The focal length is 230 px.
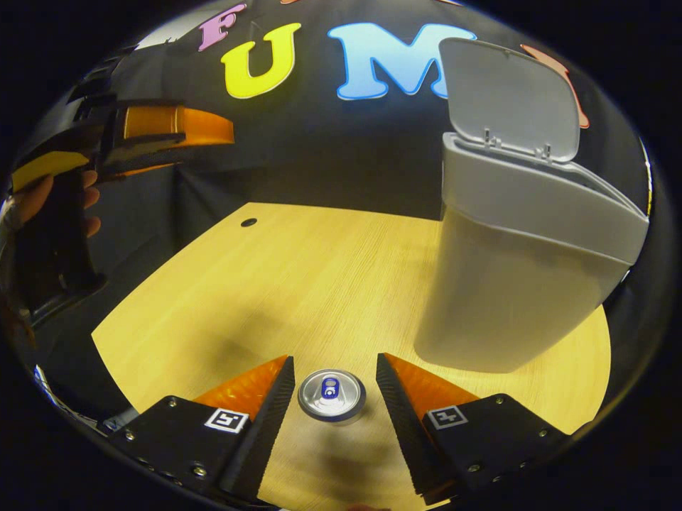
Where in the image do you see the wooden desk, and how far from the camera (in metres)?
[302,270], 0.418 metres

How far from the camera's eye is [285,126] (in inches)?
19.71

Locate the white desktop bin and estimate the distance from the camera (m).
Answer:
[516,284], 0.132 m

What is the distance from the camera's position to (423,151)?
1.389 ft

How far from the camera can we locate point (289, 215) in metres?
0.623

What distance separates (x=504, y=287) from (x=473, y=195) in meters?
0.084

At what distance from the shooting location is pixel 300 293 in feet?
1.206

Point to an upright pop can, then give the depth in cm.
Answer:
[331,394], 13.2 cm

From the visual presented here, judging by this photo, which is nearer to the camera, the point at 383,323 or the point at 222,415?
the point at 222,415

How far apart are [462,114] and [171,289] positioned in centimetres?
63.1

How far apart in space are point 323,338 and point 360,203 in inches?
16.35

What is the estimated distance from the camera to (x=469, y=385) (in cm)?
20.1

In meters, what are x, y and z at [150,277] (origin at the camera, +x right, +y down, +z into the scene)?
(-0.507, 0.061, 0.444)

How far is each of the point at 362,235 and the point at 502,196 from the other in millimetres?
393

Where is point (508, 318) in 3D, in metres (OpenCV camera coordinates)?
(0.148, 0.061, 0.152)

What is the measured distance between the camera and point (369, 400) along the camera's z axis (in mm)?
208

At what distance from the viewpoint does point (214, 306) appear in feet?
1.158

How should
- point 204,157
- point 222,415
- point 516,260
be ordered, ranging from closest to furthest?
point 222,415, point 516,260, point 204,157

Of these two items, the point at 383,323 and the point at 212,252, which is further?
the point at 212,252

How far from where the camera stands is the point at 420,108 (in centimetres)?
35.5
